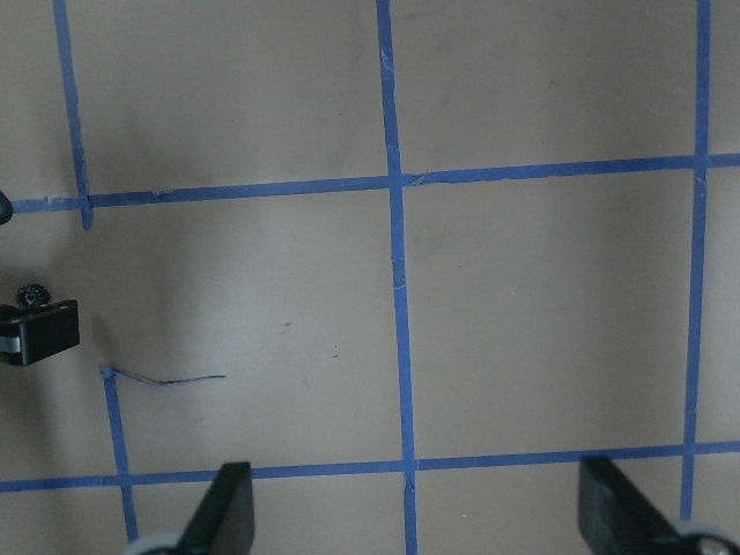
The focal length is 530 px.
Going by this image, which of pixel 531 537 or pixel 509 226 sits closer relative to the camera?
pixel 509 226

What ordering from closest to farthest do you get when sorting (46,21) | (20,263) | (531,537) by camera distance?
(46,21)
(20,263)
(531,537)

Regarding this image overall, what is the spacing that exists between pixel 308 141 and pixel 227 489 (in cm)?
32.7

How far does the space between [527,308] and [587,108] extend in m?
0.163

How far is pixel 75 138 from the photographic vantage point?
41.5 centimetres

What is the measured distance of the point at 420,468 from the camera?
46.1 cm

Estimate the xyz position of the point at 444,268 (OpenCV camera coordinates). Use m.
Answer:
(0.055, -0.004, 0.432)

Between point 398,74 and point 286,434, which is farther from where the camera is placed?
point 286,434

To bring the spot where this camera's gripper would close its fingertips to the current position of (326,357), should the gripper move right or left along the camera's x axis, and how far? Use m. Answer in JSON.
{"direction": "left", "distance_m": 0.053}

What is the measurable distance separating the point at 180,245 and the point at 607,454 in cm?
39.8

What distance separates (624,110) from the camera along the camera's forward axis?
41.1cm

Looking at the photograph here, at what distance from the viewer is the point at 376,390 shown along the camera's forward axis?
1.473ft

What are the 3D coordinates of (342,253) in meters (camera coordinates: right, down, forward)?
(-0.027, -0.016, 0.430)

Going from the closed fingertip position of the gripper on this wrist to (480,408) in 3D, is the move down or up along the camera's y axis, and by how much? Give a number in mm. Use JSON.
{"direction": "down", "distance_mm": 54}

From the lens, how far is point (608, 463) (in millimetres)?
140

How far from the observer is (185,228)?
0.426 m

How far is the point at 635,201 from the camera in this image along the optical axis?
1.387 ft

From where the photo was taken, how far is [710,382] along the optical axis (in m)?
0.447

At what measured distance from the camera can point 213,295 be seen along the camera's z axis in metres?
0.435

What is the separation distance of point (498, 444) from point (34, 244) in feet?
1.368

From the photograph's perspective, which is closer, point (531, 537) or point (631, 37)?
point (631, 37)

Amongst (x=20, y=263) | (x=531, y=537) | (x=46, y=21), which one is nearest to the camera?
(x=46, y=21)

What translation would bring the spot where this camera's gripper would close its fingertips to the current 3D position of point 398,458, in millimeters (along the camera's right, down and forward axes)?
(8, 99, 299)

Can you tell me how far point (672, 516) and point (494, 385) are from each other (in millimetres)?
202

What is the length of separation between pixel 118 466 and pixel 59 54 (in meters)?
0.338

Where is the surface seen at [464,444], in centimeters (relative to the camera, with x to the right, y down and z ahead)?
(7.5, 14.6, 45.7)

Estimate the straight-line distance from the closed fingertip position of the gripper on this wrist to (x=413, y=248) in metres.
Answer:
0.282
